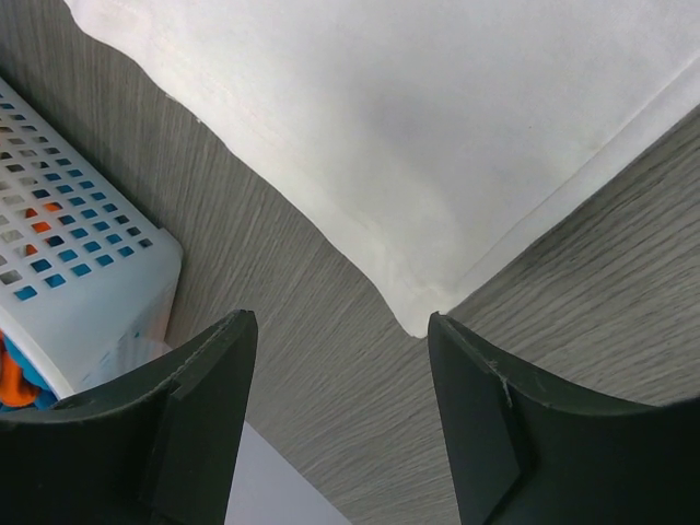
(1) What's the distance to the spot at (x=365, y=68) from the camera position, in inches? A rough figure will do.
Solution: I'd say 6 in.
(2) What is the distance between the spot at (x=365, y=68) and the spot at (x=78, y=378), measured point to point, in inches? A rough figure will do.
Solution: I get 7 in.
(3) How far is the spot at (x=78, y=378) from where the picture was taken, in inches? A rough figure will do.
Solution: Roughly 8 in.
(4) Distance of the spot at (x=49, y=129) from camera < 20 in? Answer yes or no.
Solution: Yes
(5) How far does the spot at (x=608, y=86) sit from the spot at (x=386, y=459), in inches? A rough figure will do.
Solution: Roughly 10 in.
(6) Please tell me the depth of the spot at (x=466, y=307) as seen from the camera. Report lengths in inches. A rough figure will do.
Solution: Approximately 7 in.
